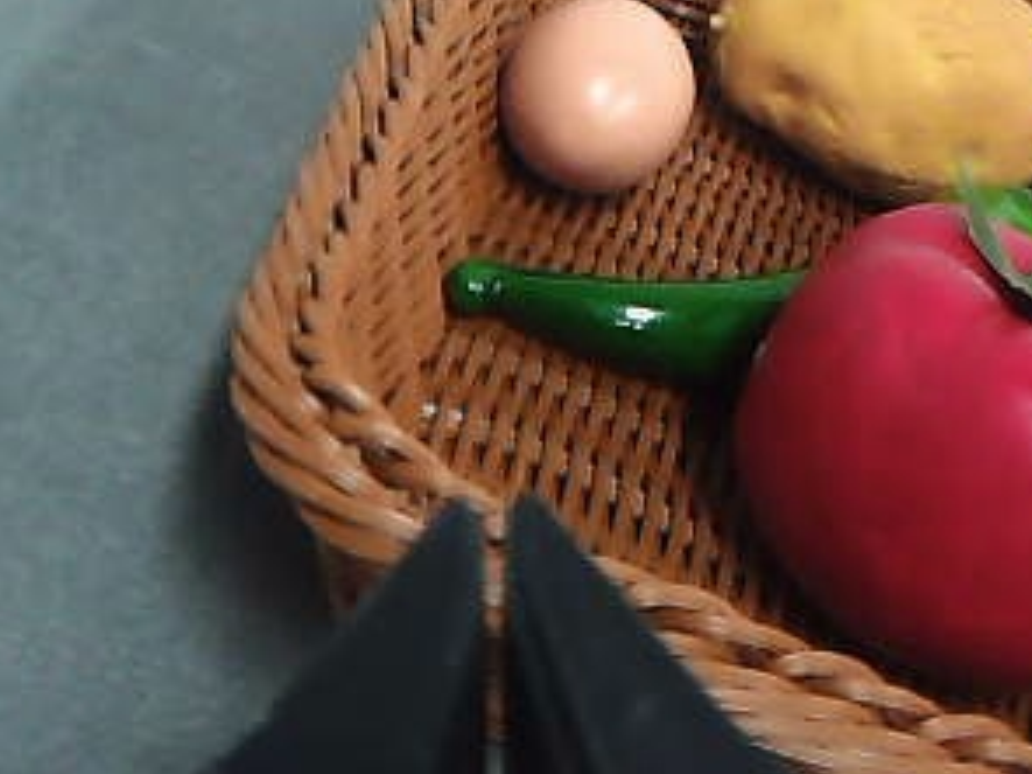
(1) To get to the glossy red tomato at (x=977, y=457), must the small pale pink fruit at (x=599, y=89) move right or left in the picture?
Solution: right
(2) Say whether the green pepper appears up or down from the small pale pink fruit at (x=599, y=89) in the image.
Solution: down
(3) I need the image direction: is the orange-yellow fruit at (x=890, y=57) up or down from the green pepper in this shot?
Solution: up
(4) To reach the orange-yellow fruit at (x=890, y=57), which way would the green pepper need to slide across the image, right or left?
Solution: right
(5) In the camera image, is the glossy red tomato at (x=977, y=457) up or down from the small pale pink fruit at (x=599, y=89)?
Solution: down
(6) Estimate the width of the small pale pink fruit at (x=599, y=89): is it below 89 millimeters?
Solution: yes
